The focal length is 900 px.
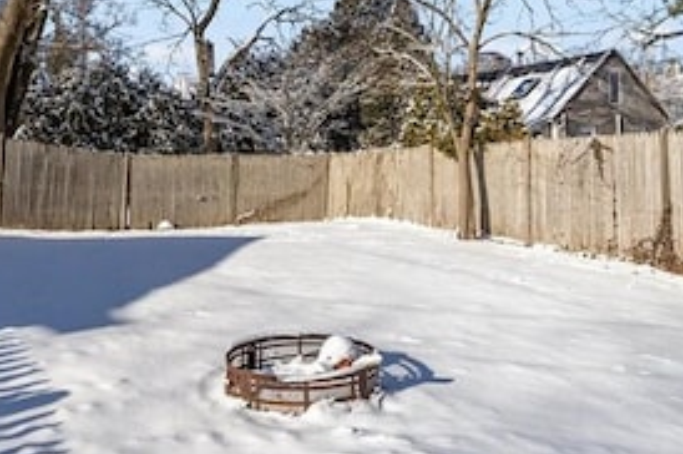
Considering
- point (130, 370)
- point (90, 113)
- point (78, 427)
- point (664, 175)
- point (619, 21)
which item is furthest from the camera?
point (90, 113)

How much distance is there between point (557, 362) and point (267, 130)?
22.2 metres

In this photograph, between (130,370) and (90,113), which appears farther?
(90,113)

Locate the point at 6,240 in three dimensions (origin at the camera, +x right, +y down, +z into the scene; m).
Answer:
(-4.50, 0.18, 12.02)

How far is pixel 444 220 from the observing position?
15.6m

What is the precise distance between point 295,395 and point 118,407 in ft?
2.92

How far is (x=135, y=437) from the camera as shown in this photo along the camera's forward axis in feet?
13.7

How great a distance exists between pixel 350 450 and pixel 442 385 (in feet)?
4.21

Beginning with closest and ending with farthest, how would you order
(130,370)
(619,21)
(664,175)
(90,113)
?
(130,370) < (664,175) < (619,21) < (90,113)

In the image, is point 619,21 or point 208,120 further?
point 208,120

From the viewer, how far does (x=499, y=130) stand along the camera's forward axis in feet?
57.8

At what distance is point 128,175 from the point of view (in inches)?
680

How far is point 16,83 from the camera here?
16.7m

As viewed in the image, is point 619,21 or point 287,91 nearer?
point 619,21

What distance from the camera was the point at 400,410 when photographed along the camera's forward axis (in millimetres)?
4693

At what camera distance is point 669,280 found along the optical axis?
32.6 feet

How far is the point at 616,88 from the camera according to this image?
30937 mm

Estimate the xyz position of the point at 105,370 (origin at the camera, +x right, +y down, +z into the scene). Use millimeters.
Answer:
(-1353, 817, 5191)

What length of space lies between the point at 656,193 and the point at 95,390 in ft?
26.0

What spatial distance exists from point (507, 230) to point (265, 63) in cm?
1670

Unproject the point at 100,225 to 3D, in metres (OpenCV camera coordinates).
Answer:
(-4.56, -0.04, 16.99)

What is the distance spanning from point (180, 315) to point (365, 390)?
8.07ft

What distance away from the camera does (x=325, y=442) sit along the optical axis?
4.17 m
